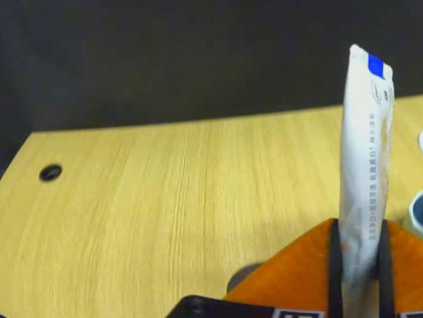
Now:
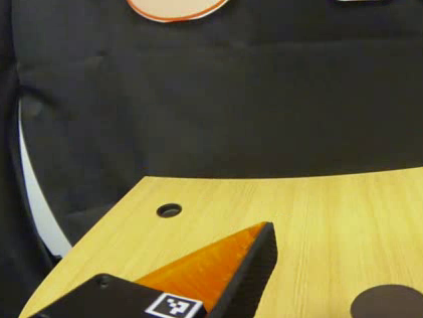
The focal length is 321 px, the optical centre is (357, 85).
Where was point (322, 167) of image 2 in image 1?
[200, 114]
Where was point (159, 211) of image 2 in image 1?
[42, 175]
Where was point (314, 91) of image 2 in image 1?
[184, 27]
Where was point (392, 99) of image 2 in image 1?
[272, 35]
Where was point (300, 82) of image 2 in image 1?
[168, 17]
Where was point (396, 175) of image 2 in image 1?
[282, 122]
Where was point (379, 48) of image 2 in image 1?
out of view
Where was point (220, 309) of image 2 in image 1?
on the gripper
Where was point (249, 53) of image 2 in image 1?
out of view
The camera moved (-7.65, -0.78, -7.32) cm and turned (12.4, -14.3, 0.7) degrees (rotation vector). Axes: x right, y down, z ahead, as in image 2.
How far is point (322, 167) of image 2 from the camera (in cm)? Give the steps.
Same point in image 1: (200, 114)
Lens distortion: too large to triangulate
Estimated depth ≈ 65.0 cm
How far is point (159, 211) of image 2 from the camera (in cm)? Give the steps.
Same point in image 1: (42, 175)
Lens distortion: too large to triangulate
Estimated depth ≈ 51.0 cm
